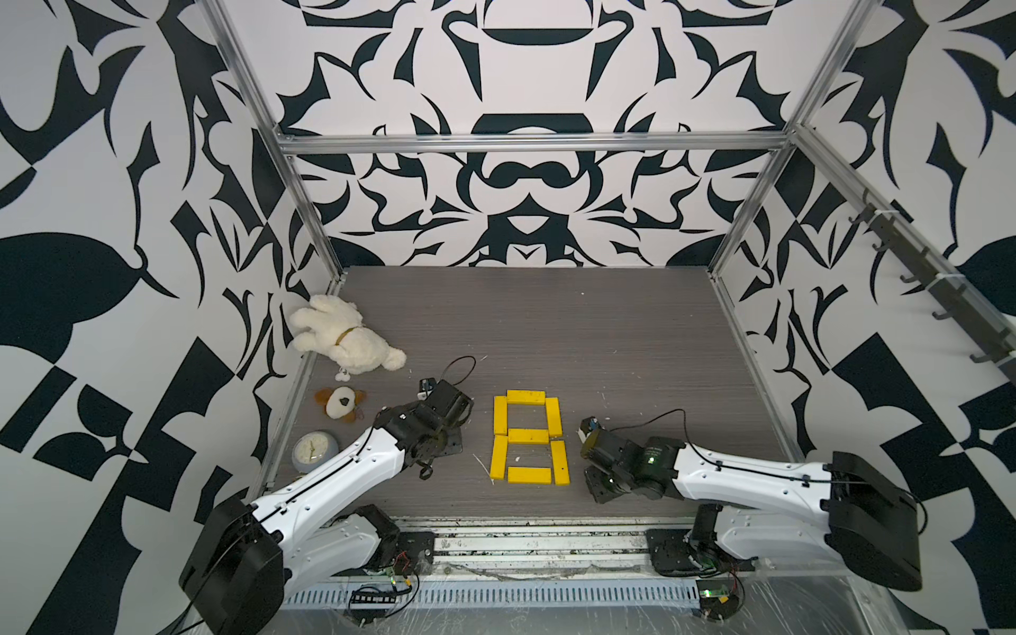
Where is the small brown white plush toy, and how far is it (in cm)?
(341, 403), 91.9 cm
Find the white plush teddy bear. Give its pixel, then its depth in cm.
(331, 325), 96.9 cm
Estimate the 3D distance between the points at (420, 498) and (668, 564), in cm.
48.9
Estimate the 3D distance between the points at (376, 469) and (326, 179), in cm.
79.7
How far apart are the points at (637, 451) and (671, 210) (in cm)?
73.6
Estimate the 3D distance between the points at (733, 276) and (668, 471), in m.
0.858
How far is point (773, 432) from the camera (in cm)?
92.1
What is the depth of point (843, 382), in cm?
80.8
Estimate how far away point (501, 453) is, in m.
0.873
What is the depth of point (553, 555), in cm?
75.9
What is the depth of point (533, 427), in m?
0.930
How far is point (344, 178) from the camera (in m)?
1.025
